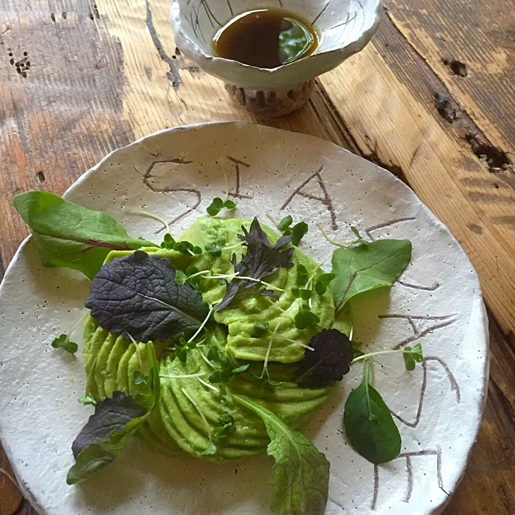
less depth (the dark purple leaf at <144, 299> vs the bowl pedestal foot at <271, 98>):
the dark purple leaf
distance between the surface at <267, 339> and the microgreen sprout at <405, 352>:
2.9 in
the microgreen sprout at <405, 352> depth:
15.8 in
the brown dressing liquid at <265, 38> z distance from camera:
19.7 in
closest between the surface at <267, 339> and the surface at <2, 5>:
the surface at <267, 339>
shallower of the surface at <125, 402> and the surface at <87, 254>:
the surface at <125, 402>
